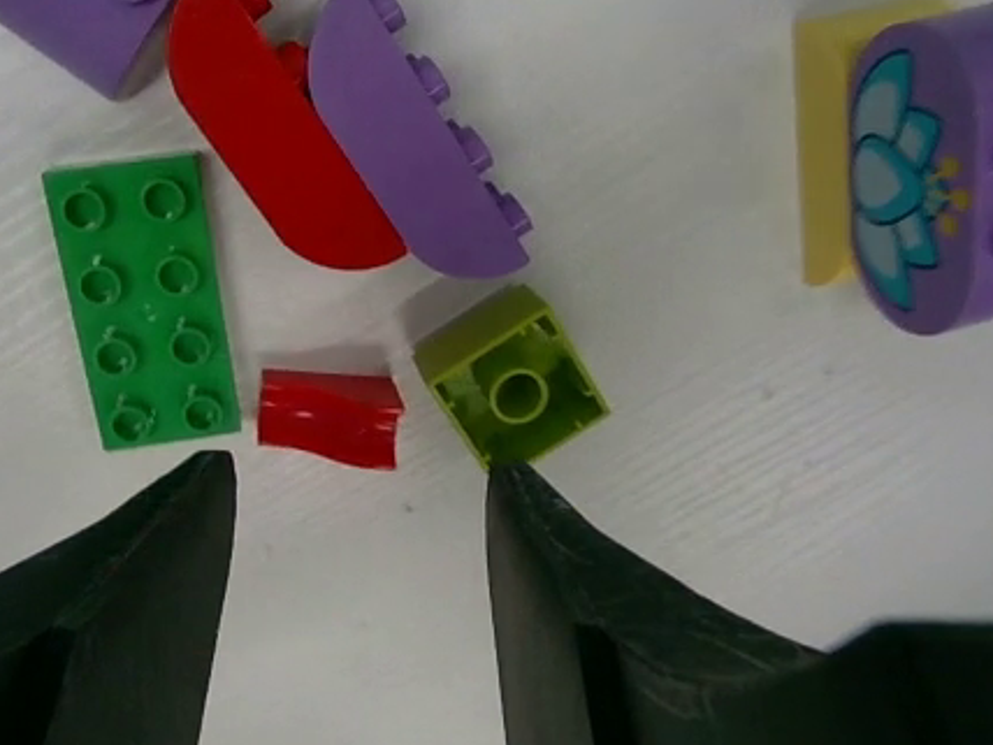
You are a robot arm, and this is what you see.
Turn the picture a quarter turn counterclockwise: would the green brick seen at column 131, row 228 be above or below the purple brick seen at column 379, row 96?
a: below
b: above
=> a
If the photo were cut vertically halfway between the purple brick seen at column 379, row 96 and the green brick seen at column 131, row 228, would the green brick seen at column 131, row 228 be on the left or right piece?
a: right
b: left
=> b
Plotting raw top-origin pixel (x, y) centers on a standard y-up chart, which point sits nearer the chart's top, the purple brick seen at column 379, row 96 or the green brick seen at column 131, row 228?
a: the purple brick
b: the green brick
=> b
Reading the photo row by row from the bottom, which of the purple brick seen at column 379, row 96 or the green brick seen at column 131, row 228 would you reach first?
a: the green brick
b: the purple brick
=> a
